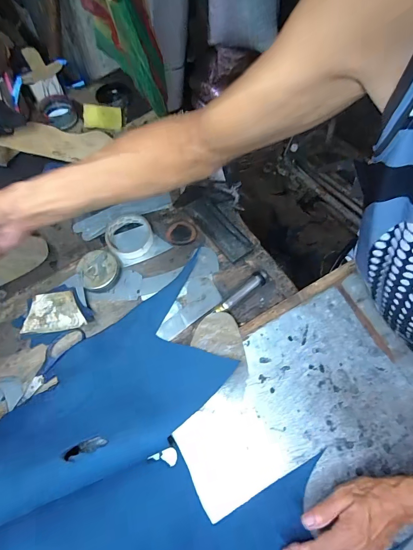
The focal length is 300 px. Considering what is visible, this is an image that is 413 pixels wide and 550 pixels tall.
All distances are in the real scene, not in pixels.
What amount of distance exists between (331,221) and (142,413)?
1.489 m

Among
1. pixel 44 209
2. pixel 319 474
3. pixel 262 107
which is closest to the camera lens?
pixel 262 107

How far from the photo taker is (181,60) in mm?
1622

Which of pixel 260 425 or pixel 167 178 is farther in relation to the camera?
pixel 260 425

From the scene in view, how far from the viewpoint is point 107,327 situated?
0.518 meters

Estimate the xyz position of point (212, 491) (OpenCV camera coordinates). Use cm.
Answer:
(0.9, 29.5, 41.5)

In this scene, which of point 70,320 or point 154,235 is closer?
point 70,320

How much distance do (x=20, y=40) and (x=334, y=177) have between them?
4.697ft

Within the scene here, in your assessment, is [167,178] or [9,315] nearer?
[167,178]

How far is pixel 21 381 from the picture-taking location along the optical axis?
1.623 feet

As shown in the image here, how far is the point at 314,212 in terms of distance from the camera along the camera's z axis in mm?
1643

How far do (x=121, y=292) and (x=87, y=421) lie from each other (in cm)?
21.5

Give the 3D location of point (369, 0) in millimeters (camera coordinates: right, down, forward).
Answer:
(100, -168, 186)

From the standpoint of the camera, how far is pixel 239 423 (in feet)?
1.461

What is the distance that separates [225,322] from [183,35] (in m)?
1.710

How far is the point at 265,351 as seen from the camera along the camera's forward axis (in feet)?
1.557

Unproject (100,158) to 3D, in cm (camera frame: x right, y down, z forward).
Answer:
(-13.0, -14.3, 37.2)

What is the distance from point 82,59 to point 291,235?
115.7cm

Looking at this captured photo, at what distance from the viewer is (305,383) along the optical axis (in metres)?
0.458

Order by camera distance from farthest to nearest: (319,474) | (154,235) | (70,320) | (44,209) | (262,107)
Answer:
(154,235) > (70,320) > (319,474) > (44,209) > (262,107)

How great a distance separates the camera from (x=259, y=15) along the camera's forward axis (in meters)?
1.492

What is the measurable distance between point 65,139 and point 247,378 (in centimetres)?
61.5

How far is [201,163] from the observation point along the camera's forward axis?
382mm
